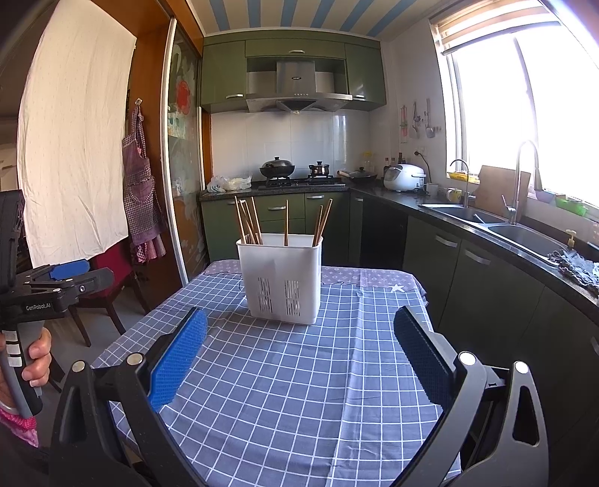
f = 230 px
Estimate the white slotted utensil holder seen at 282,277's real width, not how big it looks in the image. Report lengths in mm. A rough figure will do. Say it as you would aloud. Answer: one hundred forty-one millimetres
How far is the white slotted utensil holder seen at 282,277 from me, looking through this camera (mm)? A rough figure will do. Say it as you would aloud. Answer: three hundred eighty-nine millimetres
What distance is there between the white slotted utensil holder seen at 282,277 and the blue checked tablecloth seen at 300,375 (mm)? A rough figure will do. Say it as you would aloud. Answer: one hundred sixty-four millimetres
